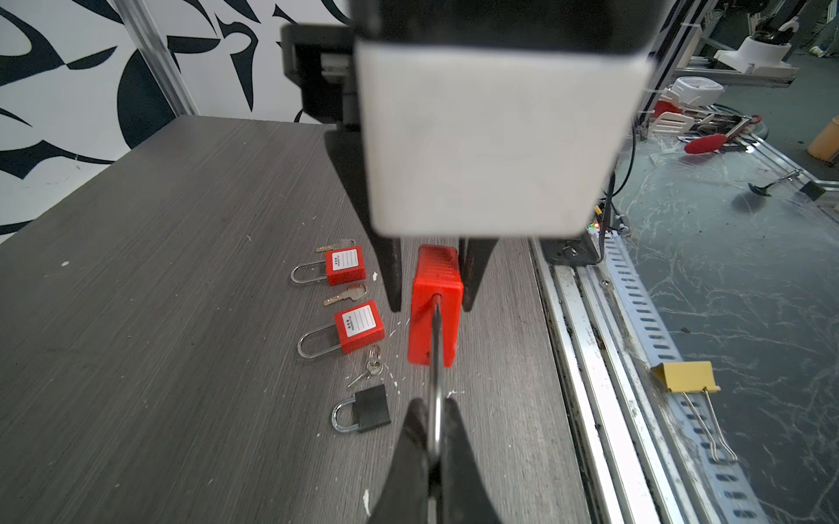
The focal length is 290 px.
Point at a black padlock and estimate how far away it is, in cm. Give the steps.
Pixel: (371, 415)
Opposite edges: (331, 421), (386, 403)
Span in pixels = sqrt((386 - 331)^2 + (421 - 403)^2) = 58 px
Physical span ≈ 5.4 cm
Distance from the camera = focal length * physical span / span in pixels = 290 * 5.4 / 58 = 27.0 cm
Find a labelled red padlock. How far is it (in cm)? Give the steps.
Pixel: (435, 279)
Opposite edges: (411, 303), (460, 308)
Span in pixels = sqrt((460 - 411)^2 + (308 - 303)^2) = 49 px
Physical span ≈ 2.0 cm
Distance from the camera = focal length * physical span / span in pixels = 290 * 2.0 / 49 = 11.8 cm
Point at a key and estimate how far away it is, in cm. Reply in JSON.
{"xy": [356, 291], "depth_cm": 35.8}
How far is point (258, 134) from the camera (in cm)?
60.4
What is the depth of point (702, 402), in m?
0.288
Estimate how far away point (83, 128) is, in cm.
49.9
